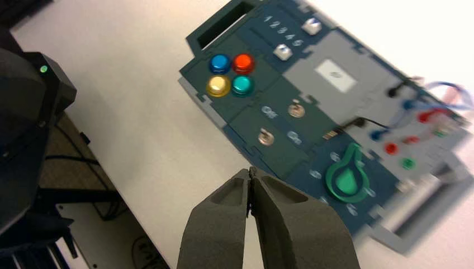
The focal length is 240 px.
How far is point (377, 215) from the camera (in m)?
0.26
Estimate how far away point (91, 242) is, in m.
0.49
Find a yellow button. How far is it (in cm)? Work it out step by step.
Location: (218, 88)
Opposite edges: (207, 86), (230, 86)
Span in pixels = 230 - 207 = 23 px
Real span: about 3.1 cm
Depth = focal length * real span / span in pixels = 240 * 3.1 / 23 = 32.3 cm
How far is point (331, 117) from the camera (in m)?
0.30
